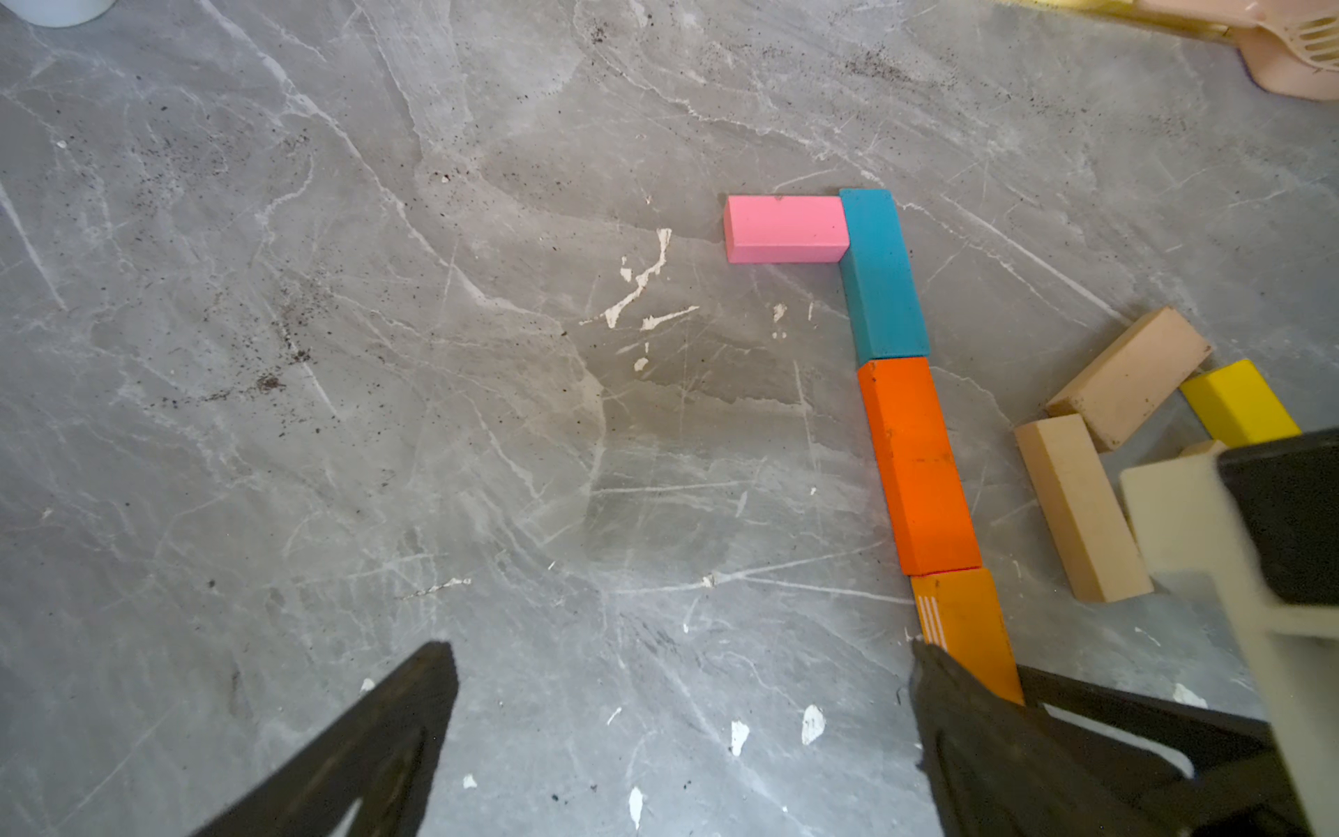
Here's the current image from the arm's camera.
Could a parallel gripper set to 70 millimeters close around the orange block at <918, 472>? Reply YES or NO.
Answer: YES
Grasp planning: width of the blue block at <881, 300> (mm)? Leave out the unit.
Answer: 33
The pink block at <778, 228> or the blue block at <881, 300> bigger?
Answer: blue block
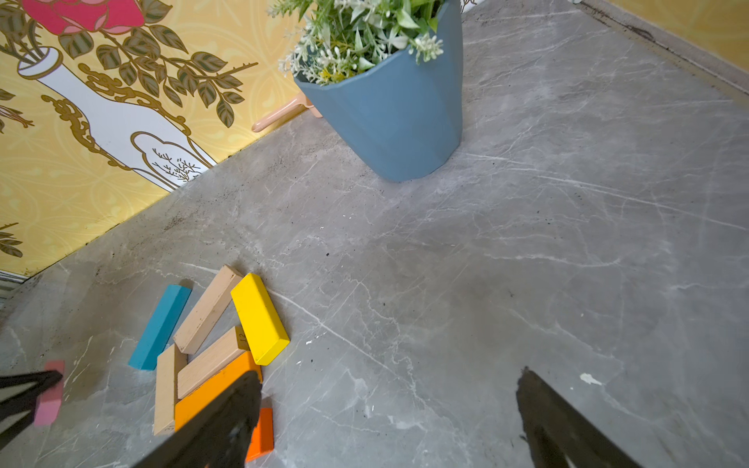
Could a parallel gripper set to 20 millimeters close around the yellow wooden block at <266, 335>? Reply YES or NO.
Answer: NO
